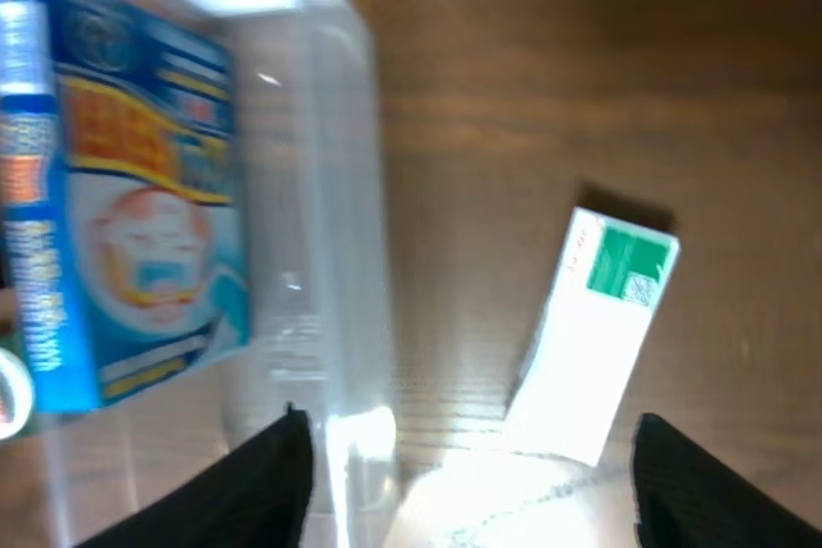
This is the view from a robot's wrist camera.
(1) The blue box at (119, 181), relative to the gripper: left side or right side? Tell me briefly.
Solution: Left, as far as I can tell.
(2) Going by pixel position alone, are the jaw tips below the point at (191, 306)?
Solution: Yes.
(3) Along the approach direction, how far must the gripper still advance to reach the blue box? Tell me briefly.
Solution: Something like 13.1cm.
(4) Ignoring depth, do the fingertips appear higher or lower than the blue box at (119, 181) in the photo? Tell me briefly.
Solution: In the photo, the fingertips appear lower than the blue box at (119, 181).
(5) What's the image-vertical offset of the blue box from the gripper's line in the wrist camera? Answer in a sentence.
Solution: Moving 2.0cm up aligns it.
